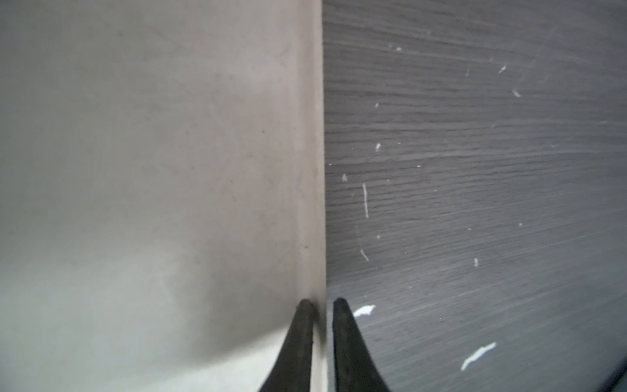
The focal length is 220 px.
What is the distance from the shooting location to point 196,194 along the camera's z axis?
0.252ft

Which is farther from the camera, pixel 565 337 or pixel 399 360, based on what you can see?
pixel 565 337

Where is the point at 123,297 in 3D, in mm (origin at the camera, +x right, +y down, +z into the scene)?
(-68, 35, 75)

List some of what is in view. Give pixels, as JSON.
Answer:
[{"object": "beige tray", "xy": [313, 170]}]

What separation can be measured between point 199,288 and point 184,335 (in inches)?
0.72

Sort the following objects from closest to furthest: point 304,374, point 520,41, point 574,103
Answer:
point 304,374 → point 520,41 → point 574,103

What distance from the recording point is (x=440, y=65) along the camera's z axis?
10.4 centimetres

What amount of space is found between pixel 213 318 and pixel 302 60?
97 mm

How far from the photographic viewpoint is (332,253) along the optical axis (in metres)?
0.104

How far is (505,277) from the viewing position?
0.491ft

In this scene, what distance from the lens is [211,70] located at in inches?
2.85

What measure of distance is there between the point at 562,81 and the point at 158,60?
8.33 inches

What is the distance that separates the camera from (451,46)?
10.4 centimetres

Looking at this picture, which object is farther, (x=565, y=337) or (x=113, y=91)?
(x=565, y=337)

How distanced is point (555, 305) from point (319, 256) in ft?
0.708

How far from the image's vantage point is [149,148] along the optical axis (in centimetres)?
7.1

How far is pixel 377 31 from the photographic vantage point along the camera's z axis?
0.299ft

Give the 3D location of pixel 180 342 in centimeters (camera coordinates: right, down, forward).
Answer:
(-5.2, 5.4, 8.2)
